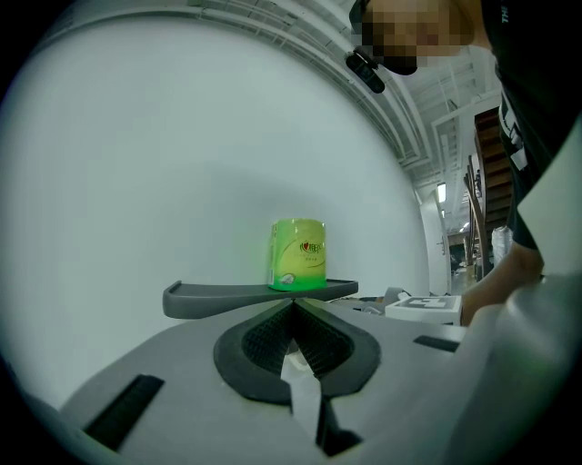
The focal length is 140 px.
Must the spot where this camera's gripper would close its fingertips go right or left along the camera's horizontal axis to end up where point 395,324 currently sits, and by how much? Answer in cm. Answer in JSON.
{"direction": "right", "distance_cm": 4.8}

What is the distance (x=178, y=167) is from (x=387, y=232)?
2.758 ft

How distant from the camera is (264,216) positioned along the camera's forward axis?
0.260 meters

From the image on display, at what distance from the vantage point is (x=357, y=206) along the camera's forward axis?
1.586 feet

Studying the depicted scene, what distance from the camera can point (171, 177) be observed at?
0.174 metres

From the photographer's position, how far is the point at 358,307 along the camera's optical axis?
0.468 ft

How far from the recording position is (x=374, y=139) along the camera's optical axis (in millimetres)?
974

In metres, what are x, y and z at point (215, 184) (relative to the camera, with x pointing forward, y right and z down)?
(0.217, -0.134, -0.083)

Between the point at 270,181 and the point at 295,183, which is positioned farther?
the point at 295,183

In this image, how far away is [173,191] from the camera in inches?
6.86

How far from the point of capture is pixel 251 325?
0.066m

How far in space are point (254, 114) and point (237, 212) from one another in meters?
0.284

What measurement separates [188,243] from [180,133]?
0.217m

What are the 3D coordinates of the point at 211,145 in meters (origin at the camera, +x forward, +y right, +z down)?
(0.220, -0.158, -0.169)

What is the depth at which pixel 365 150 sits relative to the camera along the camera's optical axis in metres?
0.714

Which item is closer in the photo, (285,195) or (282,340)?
(282,340)

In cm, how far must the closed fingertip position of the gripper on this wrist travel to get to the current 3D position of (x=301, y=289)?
6.5

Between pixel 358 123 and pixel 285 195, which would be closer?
pixel 285 195

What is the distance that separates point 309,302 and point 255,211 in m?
0.198

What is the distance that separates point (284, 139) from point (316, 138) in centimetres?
16.3

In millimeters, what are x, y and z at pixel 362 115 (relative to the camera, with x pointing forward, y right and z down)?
(1025, 691, -1149)

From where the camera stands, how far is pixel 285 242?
0.632ft

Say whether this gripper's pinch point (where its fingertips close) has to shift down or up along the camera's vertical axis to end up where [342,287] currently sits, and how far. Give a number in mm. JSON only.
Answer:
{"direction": "down", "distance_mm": 37}

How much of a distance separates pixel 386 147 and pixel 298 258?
1834 mm

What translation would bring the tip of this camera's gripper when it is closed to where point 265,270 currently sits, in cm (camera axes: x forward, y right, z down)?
(13.0, -5.5, 1.6)

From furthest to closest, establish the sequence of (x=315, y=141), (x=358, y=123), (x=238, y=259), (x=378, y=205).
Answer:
(x=358, y=123) > (x=378, y=205) > (x=315, y=141) > (x=238, y=259)

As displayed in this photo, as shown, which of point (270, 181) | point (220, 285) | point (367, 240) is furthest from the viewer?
point (367, 240)
